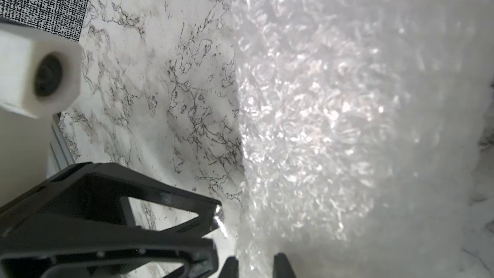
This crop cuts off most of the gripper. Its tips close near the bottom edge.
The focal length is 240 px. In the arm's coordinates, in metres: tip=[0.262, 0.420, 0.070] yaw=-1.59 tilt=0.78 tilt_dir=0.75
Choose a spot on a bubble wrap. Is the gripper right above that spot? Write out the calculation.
Bubble wrap: at (368, 10)
Spot straight below the gripper: (275, 260)
Offset right in the picture ~ 0.044 m
Offset up in the picture ~ 0.082 m
Picture right, in the arm's axes = (cos(yaw), sin(yaw)) = (cos(-1.59), sin(-1.59)) = (-0.019, -1.000)
Picture up, in the arm's axes = (-sin(yaw), cos(yaw)) = (1.000, -0.019)
Move = offset right * picture right + offset up * picture up = 0.044 * (-0.019, -1.000) + 0.082 * (1.000, -0.019) = (0.081, -0.046) m
Target = tip + move = (0.262, 0.420) + (0.081, -0.046) = (0.343, 0.374) m
Length of the move = sqrt(0.081**2 + (-0.046)**2) = 0.093 m
Lined up (within 0.02 m)? 0.093 >= 0.02, so no
